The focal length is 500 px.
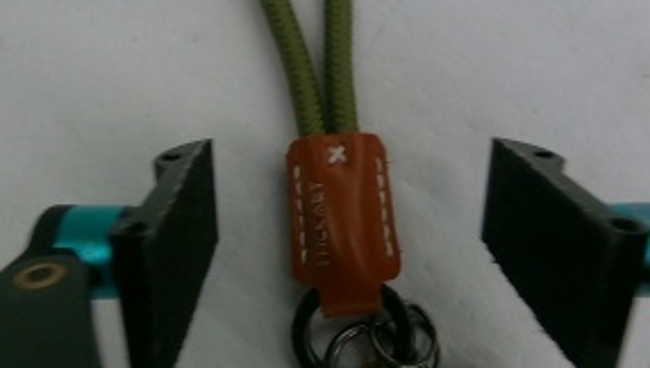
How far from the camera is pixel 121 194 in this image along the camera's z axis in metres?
0.119

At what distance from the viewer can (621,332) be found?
0.236ft

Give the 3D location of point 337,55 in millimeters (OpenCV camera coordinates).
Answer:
(3, -31, 118)

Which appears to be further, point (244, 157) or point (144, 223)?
point (244, 157)

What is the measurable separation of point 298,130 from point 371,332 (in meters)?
0.049

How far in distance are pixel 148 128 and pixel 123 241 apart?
2.42 inches

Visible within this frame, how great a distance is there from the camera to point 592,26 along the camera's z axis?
12.7 cm

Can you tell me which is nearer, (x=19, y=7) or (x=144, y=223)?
(x=144, y=223)

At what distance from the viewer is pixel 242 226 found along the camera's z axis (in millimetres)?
120

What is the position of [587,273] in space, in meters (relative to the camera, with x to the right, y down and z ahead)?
(0.036, 0.012, 0.071)

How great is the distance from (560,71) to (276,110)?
7.2cm

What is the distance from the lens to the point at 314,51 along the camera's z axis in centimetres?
12.4

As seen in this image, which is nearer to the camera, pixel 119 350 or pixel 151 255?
pixel 151 255

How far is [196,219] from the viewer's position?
8.6cm

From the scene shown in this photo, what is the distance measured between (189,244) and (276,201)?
4.0cm

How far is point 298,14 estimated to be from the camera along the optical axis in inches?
4.88

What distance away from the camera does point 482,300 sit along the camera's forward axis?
121 millimetres
